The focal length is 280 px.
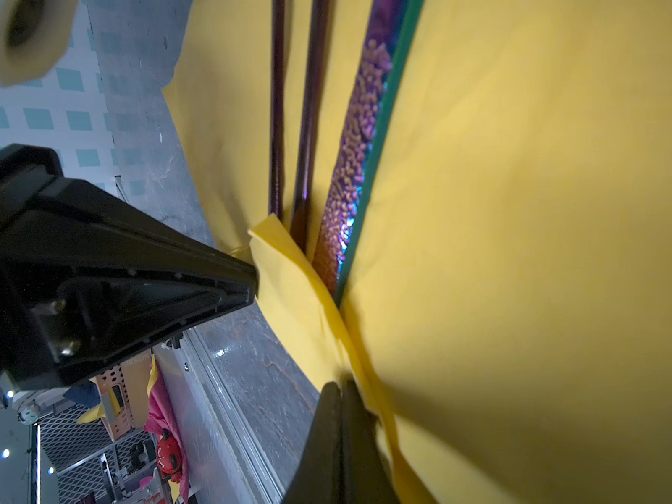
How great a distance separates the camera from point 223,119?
125 mm

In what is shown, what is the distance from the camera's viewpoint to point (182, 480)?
552 millimetres

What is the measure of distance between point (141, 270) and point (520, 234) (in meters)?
0.121

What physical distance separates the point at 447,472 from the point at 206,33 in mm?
171

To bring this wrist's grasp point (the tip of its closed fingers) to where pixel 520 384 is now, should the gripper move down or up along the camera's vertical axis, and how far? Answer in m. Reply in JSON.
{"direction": "up", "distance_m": 0.023}

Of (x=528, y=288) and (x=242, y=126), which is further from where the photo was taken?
(x=242, y=126)

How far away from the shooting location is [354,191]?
2.81 inches

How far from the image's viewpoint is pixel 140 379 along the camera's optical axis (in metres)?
0.647

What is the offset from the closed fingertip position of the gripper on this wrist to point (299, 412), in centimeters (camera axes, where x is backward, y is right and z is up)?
(-4.1, -1.8, -2.4)

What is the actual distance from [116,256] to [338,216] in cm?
8.1

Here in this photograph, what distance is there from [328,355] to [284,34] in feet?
0.310

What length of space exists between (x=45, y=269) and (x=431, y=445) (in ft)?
0.408

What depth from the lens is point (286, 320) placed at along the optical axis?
0.116m

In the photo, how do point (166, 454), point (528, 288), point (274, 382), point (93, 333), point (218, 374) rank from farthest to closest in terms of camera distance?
point (166, 454)
point (218, 374)
point (274, 382)
point (93, 333)
point (528, 288)

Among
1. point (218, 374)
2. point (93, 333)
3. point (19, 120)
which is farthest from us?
point (19, 120)

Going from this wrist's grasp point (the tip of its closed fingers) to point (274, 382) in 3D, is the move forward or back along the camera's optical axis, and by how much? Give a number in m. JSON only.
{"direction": "forward", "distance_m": 0.056}

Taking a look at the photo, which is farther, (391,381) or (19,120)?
(19,120)

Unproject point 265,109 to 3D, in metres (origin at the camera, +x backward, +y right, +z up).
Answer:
(-0.099, -0.025, 0.048)

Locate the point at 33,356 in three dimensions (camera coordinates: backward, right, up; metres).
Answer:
(-0.103, -0.107, -0.034)

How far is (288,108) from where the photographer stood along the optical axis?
88 millimetres

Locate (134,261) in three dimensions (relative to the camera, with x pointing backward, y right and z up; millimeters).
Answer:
(-102, -72, -3)

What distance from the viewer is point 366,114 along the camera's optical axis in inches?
2.47

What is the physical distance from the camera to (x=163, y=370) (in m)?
0.557

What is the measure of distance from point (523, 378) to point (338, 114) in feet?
0.226

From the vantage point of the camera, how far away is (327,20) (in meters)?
0.068

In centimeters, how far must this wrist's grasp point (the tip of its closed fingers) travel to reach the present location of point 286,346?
3.7

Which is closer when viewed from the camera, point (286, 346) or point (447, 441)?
point (447, 441)
